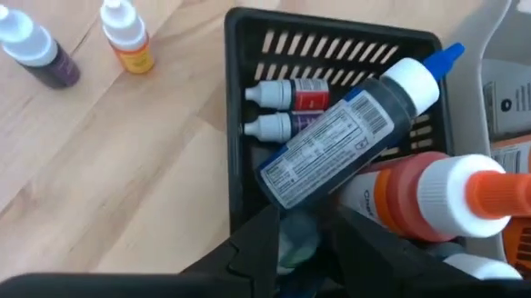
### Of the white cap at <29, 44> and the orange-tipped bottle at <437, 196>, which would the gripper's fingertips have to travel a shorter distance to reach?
The orange-tipped bottle.

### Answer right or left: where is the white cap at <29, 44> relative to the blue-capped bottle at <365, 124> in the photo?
Left.

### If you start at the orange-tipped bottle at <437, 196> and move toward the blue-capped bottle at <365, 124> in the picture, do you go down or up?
Up.

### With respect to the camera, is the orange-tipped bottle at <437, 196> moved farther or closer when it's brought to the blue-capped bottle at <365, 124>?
Farther.

